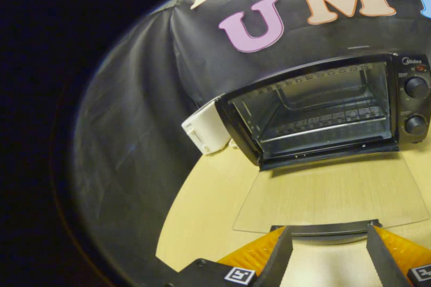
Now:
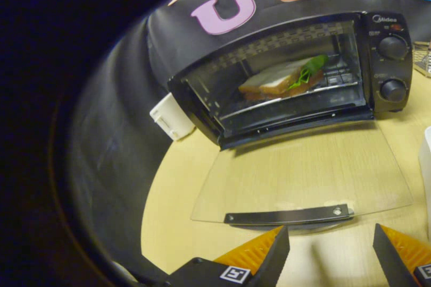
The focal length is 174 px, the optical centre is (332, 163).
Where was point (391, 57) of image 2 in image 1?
[416, 97]
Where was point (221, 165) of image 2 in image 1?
[260, 183]
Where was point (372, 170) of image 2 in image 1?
[396, 195]
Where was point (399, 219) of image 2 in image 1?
[418, 232]
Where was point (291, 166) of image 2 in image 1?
[325, 188]
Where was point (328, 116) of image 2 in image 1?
[359, 147]
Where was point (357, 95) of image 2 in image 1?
[383, 127]
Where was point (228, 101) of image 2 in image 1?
[266, 125]
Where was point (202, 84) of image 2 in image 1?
[246, 108]
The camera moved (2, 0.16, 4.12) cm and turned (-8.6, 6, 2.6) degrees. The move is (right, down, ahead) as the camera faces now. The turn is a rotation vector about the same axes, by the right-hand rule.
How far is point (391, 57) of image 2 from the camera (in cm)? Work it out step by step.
In image 1: (416, 97)
Lens distortion: too large to triangulate
Estimated depth ≈ 16.5 cm
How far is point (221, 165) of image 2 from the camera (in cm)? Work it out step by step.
In image 1: (260, 183)
Lens distortion: too large to triangulate
Estimated depth ≈ 28.4 cm
